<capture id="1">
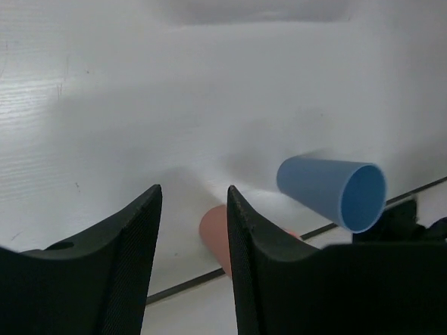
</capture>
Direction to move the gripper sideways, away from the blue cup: left.
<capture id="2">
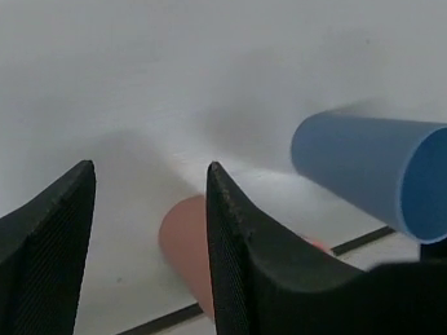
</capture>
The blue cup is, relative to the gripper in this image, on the right.
